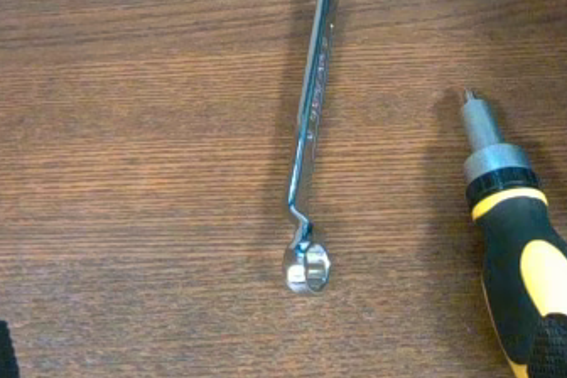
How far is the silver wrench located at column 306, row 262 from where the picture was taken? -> ~19.4 centimeters.
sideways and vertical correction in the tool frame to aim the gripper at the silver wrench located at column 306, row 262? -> 1.1 centimeters to the right / 4.8 centimeters down.
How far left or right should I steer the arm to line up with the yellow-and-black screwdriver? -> 7.6 centimeters to the right.
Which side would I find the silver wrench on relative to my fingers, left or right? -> Right.
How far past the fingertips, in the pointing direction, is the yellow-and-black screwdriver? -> ~5.6 centimeters.
